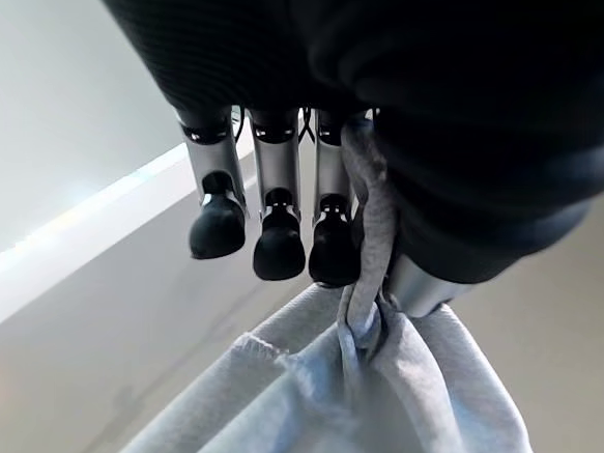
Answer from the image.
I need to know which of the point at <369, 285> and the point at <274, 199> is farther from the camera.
The point at <274, 199>.
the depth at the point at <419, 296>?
103 mm.
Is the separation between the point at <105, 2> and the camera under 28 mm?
No.
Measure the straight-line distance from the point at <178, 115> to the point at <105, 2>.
40 mm.
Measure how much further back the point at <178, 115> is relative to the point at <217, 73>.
29 mm.
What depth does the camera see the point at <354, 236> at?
114 mm.
